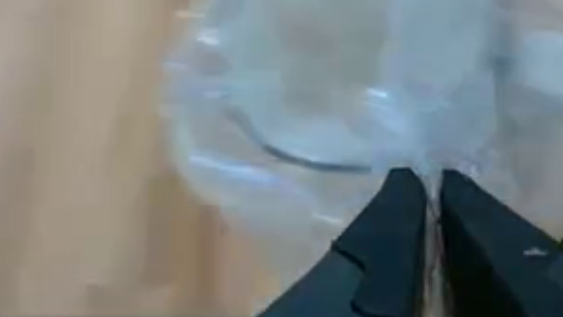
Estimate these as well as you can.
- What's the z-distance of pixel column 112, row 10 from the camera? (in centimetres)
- 35 cm from the camera.
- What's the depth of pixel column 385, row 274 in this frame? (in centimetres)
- Looks like 7 cm.
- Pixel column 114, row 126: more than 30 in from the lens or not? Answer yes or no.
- No.
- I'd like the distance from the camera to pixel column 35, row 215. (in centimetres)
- Approximately 33 cm.
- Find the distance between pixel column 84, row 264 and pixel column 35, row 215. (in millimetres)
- 42 mm or so.
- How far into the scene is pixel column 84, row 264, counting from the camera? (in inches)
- 12 in from the camera.
